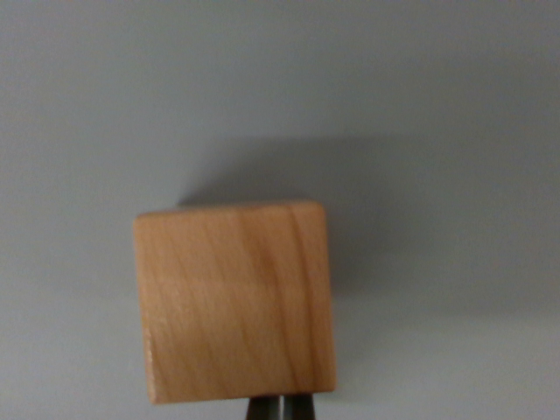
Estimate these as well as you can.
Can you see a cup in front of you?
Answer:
No, there is no cup in view.
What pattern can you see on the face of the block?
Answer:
The face of the block has streaky wood grain lines.
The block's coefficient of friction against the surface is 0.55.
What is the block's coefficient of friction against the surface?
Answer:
The block's coefficient of friction against the surface is 0.55.
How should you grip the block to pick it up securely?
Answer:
Close your gripper evenly on two opposite flat sides of the block before lifting it.
how far the spot at 53,258 from the spot at 521,59
Report lengths in inches.
Answer:
In the real scene, the spot at 53,258 and the spot at 521,59 are separated by 6.0in, point to point.
How far apart are the spot at 110,244 and the spot at 141,408 in real space, point to point? Report lengths in inches.
Answer:
The straight-line distance between the spot at 110,244 and the spot at 141,408 is 2.1in.
Give an estimate of the distance between the spot at 194,58 and the cube at pixel 234,302. Report lengths in inches.
Answer:
Measured point to point, the spot at 194,58 and the cube at pixel 234,302 are 3.0in apart.
